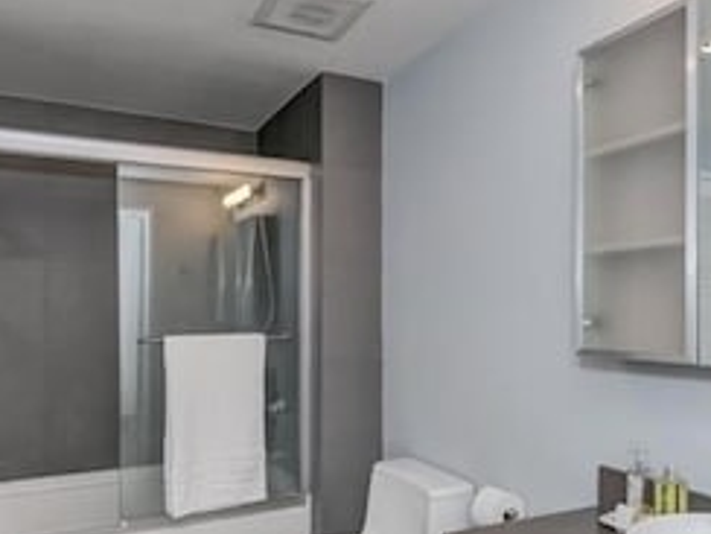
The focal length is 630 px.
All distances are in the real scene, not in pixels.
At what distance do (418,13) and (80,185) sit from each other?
1.84 metres

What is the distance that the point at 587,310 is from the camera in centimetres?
167

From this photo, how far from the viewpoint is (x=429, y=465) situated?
7.50ft

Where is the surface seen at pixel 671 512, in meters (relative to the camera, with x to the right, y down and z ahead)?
(0.68, 0.54, 1.34)

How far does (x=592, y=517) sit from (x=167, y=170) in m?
1.97

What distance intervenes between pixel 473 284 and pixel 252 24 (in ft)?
3.84

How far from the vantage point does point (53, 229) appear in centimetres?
303

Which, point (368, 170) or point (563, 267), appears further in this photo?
point (368, 170)

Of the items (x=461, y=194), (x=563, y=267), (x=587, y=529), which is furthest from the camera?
(x=461, y=194)

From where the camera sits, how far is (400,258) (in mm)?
2584

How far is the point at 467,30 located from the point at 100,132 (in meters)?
1.91

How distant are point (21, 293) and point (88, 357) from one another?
1.40 feet

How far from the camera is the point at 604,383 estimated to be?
5.41 ft

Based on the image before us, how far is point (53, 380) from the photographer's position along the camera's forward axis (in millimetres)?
2973

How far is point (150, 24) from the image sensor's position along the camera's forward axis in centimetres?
226

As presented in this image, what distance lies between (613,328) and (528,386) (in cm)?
37

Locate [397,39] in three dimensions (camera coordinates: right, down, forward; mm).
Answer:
(151, -800, 2349)

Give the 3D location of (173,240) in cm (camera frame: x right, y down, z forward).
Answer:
(-76, -9, 264)

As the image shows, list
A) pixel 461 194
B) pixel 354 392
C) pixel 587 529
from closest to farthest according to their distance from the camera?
pixel 587 529, pixel 461 194, pixel 354 392

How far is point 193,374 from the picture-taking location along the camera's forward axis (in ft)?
8.25

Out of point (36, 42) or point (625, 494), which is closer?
point (625, 494)

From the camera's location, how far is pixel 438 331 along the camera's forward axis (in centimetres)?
231

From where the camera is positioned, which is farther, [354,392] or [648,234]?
[354,392]
